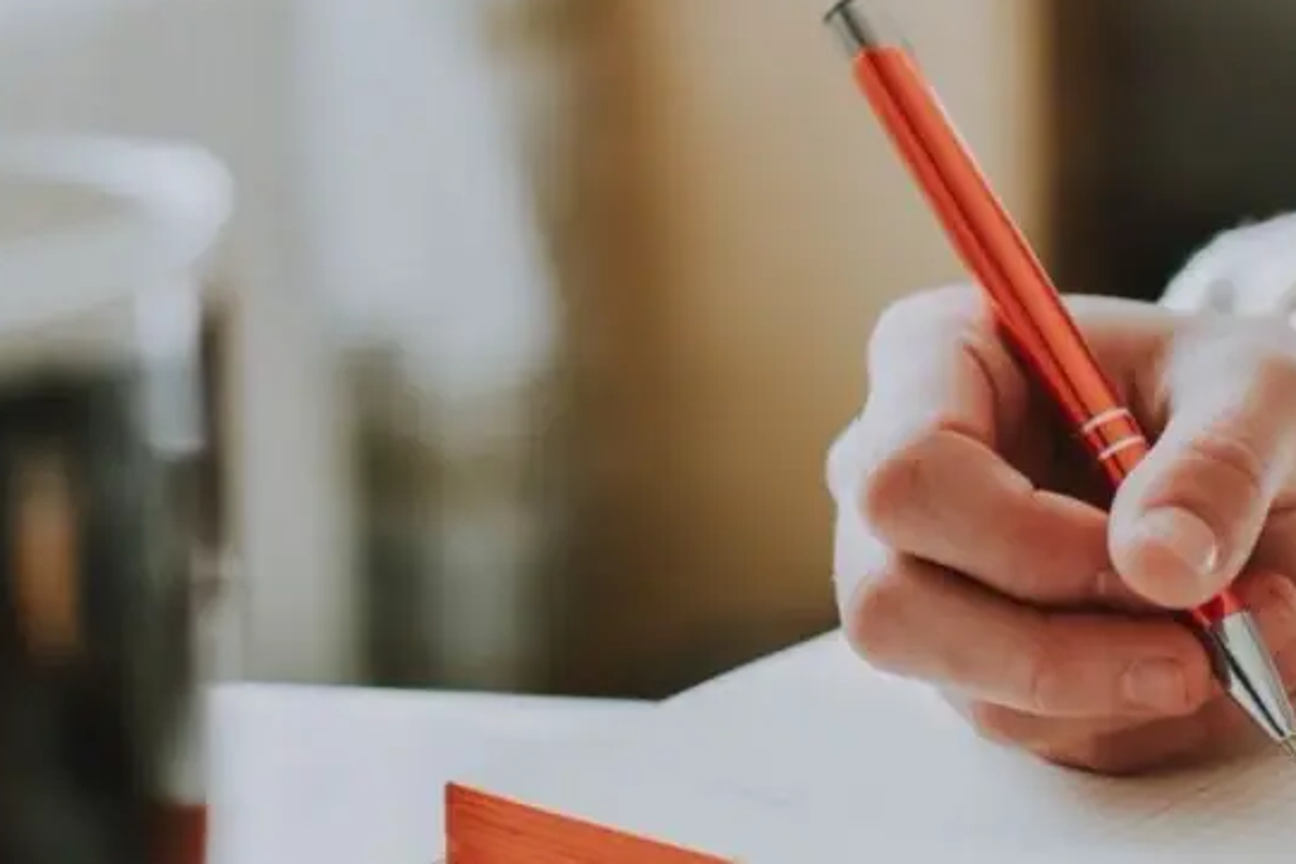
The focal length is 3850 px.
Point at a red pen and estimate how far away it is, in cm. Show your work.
Location: (1040, 324)
Edges: (846, 1), (1292, 755)
Size in pixels = sqrt((1292 - 846)^2 + (755 - 1)^2) = 876 px
Physical size ≈ 13.3 cm
Depth = focal length * physical size / size in pixels = 3850 * 13.3 / 876 = 58.5 cm
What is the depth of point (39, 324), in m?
0.388
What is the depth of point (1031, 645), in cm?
57.2
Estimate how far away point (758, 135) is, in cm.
70.7
